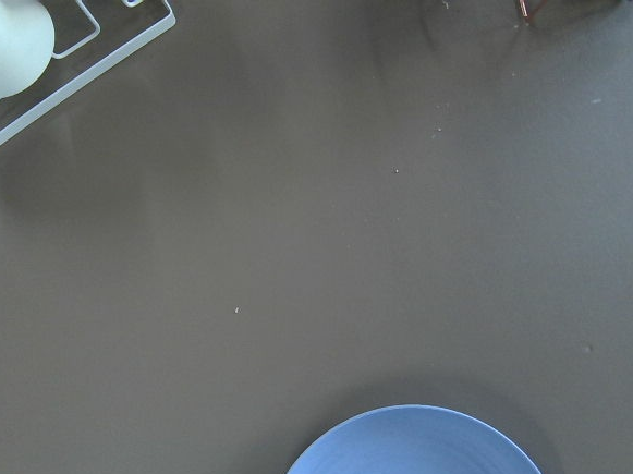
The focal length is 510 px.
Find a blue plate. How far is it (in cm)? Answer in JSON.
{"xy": [405, 463], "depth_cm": 39.3}
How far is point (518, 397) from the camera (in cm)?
39.9
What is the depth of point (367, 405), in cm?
40.1
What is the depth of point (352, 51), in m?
0.420
